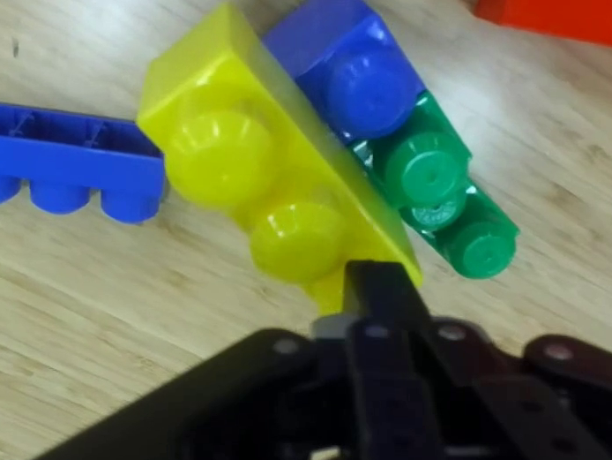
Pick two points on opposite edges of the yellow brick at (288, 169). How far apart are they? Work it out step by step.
Physical size ≈ 4.0 cm
Edge pixels: (230, 217), (332, 135)
Apparent size = √((332 - 230)² + (217 - 135)²) = 131 px
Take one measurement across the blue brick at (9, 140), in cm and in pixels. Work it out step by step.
Physical size ≈ 4.5 cm
Edge pixels: (1, 202), (14, 105)
Apparent size = √((14 - 1)² + (202 - 105)²) = 98 px
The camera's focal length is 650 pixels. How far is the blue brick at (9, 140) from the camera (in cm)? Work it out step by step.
Distance from the camera = focal length × physical size / apparent size = 650 × 4.5 / 98 = 29.8 cm
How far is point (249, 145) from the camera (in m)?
0.16
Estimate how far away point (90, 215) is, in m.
0.32
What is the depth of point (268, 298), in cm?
33.9
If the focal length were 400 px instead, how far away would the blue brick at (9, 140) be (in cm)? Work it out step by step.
Distance from the camera = focal length × physical size / apparent size = 400 × 4.5 / 98 = 18.4 cm
